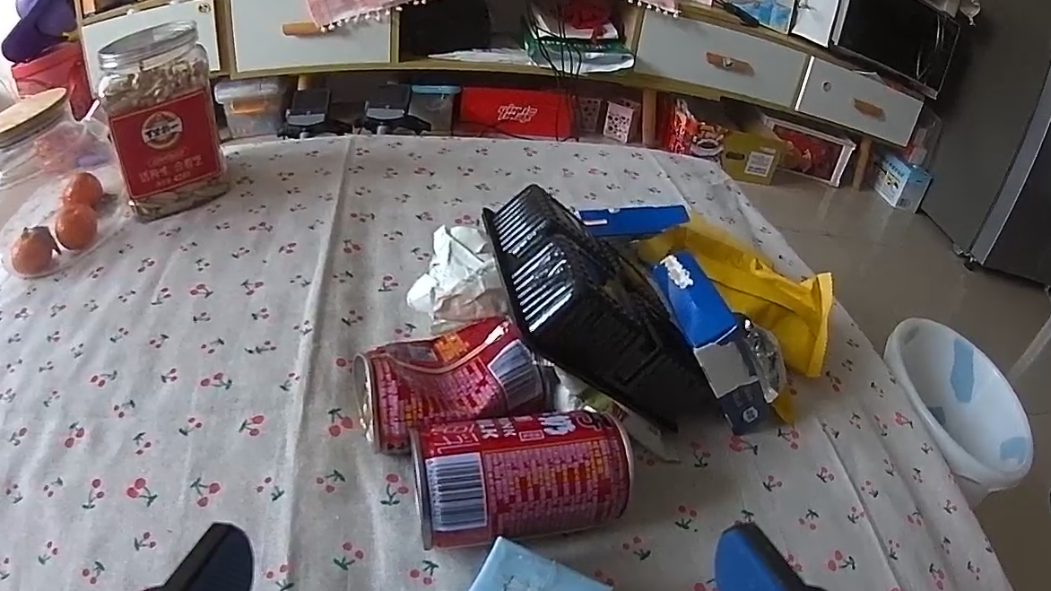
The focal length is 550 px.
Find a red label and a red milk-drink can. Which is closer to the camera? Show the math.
Red label: pixel (169, 147), depth ~ 35.3 cm
Red milk-drink can: pixel (492, 480), depth ~ 20.3 cm
Compare the depths: 20.3 < 35.3
Answer: red milk-drink can
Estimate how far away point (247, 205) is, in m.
0.399
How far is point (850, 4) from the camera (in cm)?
90.1
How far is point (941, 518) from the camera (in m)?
0.251
